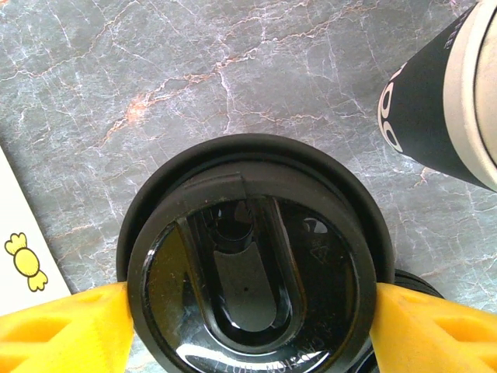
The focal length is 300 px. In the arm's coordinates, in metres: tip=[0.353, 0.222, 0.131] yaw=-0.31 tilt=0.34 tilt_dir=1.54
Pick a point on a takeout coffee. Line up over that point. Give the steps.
Takeout coffee: pixel (248, 264)
Spot straight below the gripper: (252, 298)
Offset right in the image ≈ 0.000 m
Offset up in the image ≈ 0.015 m
Image right, in the arm's axes = (cos(yaw), sin(yaw)) = (cos(-0.31), sin(-0.31)) = (0.952, -0.305)
Image up, in the arm's axes = (-sin(yaw), cos(yaw)) = (0.305, 0.952)
Move = offset right · image right + offset up · image up = 0.000 · (0.952, -0.305) + 0.015 · (0.305, 0.952) = (0.005, 0.014) m
Target = tip + move = (0.353, 0.222) + (0.005, 0.014) = (0.358, 0.236) m
Distance to move = √(0.005² + 0.014²) = 0.015 m
Lined up already (within 0.02 m)? 0.015 < 0.02, so yes
